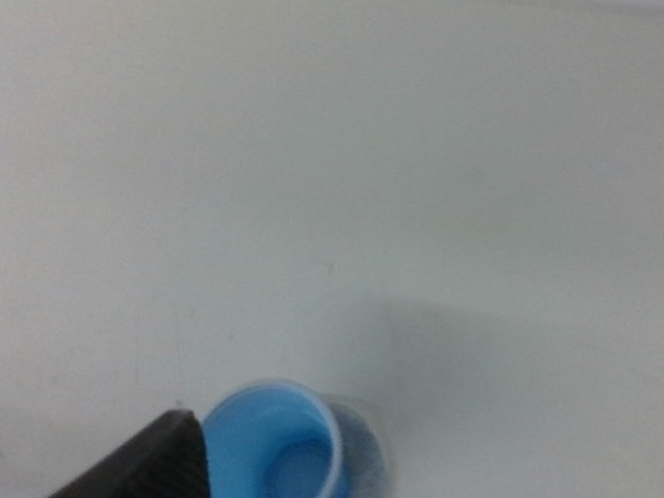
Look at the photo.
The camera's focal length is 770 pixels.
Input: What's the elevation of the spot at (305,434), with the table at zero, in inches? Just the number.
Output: 0.9
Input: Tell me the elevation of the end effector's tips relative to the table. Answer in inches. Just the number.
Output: 11.5
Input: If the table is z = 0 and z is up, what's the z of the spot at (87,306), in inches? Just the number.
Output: 0.0
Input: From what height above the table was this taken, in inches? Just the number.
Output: 16.2
